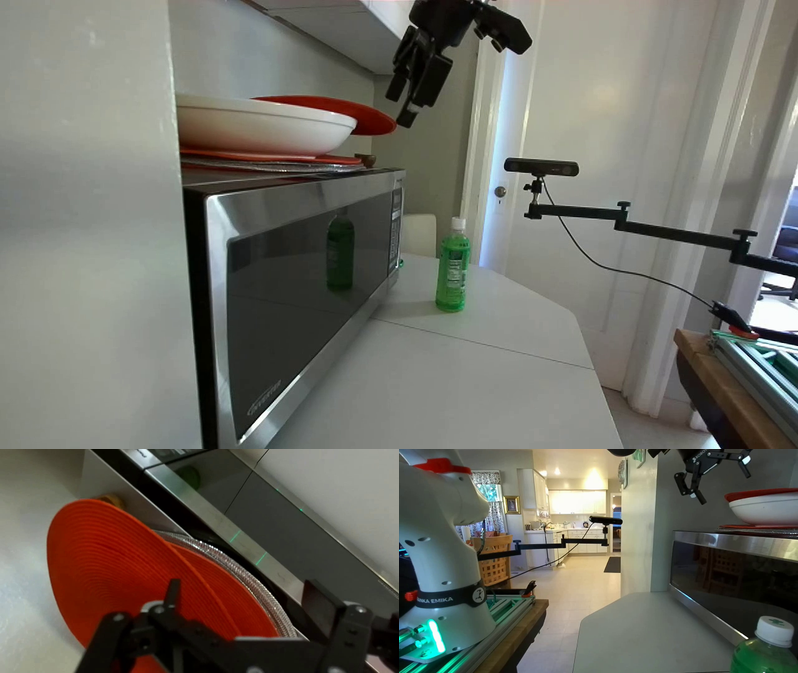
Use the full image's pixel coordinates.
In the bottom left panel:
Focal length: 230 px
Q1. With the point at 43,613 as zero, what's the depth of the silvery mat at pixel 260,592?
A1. -29.2 cm.

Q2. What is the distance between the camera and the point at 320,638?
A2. 26.7 cm.

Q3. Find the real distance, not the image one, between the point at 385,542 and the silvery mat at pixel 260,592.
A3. 36.1 cm.

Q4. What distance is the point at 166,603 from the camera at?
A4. 12.3 cm.

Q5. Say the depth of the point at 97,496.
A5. 32.3 cm.

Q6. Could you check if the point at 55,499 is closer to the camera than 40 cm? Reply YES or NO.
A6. NO.

